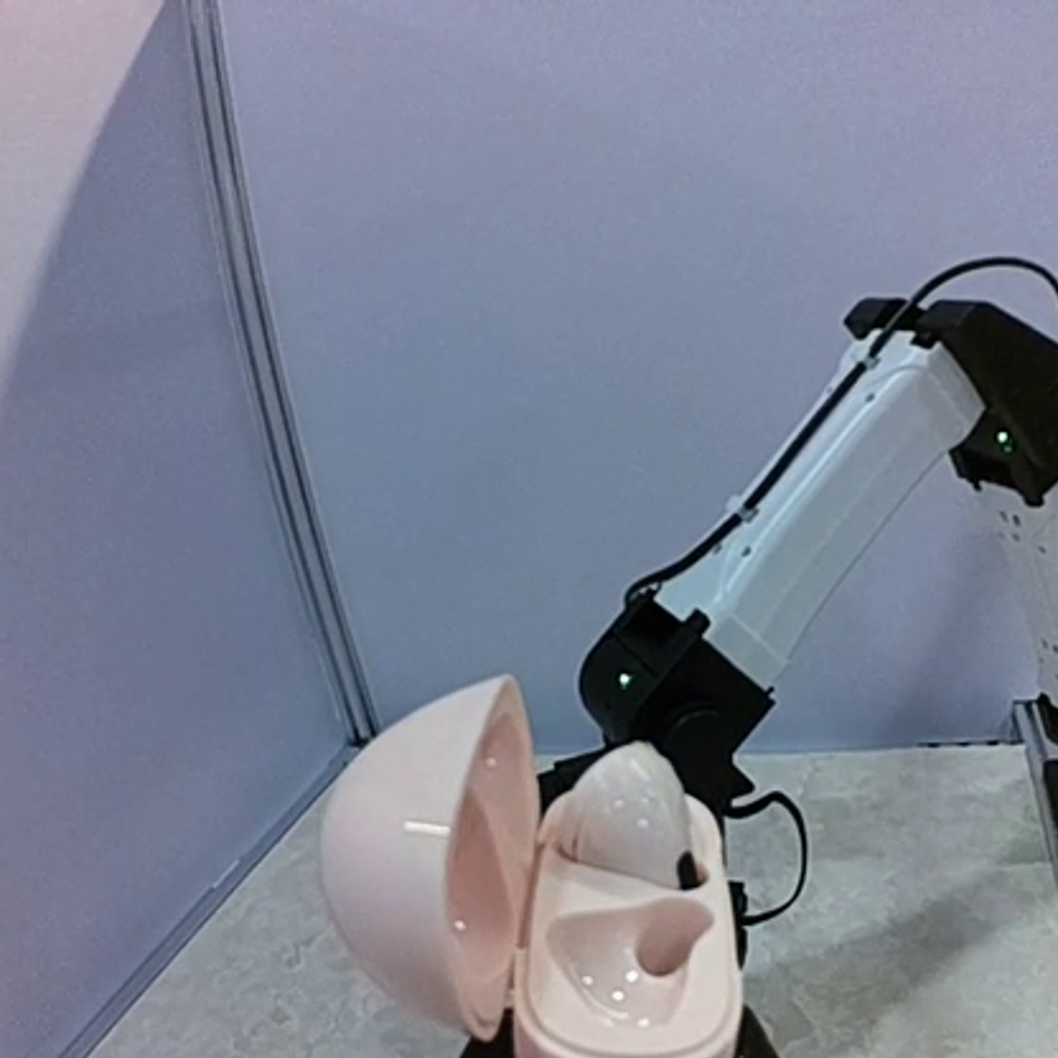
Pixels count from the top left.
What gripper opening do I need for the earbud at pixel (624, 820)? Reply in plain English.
Probably around 13 millimetres.

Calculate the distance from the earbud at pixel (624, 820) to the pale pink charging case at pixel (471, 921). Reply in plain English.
Best guess: 21 millimetres.

